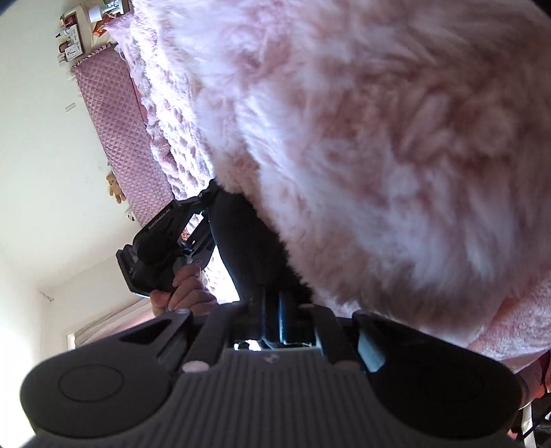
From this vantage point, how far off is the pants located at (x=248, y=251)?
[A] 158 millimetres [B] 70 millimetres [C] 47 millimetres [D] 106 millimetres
[A]
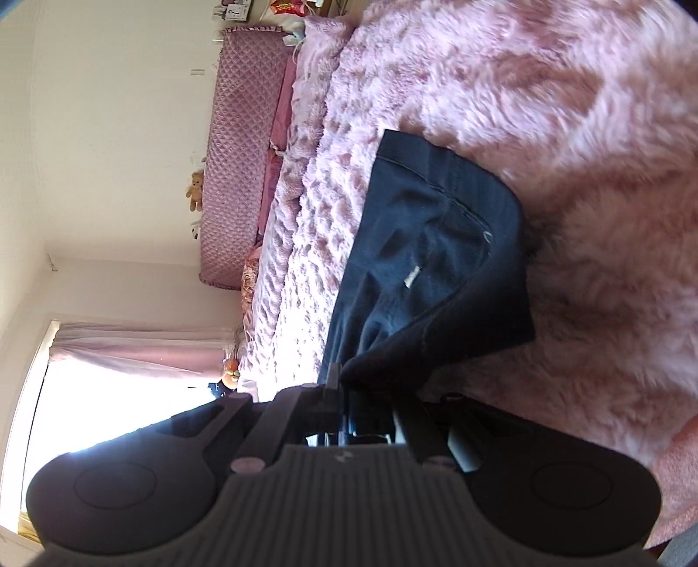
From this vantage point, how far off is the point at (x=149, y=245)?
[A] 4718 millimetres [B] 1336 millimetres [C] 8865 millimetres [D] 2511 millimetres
[D]
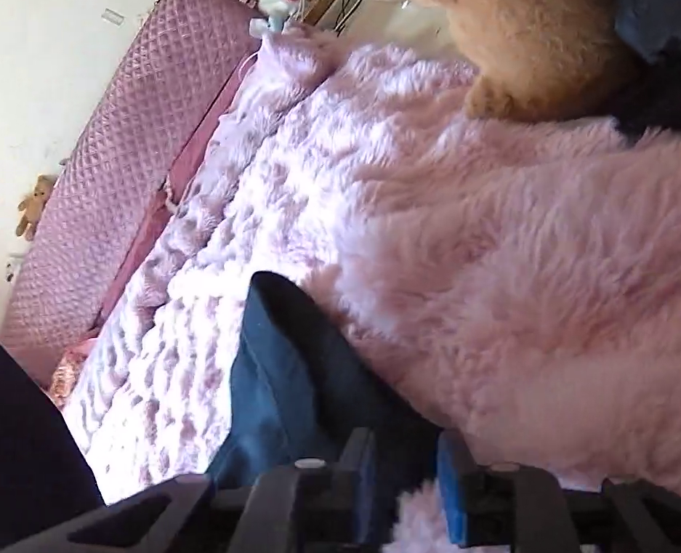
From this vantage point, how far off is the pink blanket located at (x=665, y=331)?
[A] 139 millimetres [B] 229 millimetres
[A]
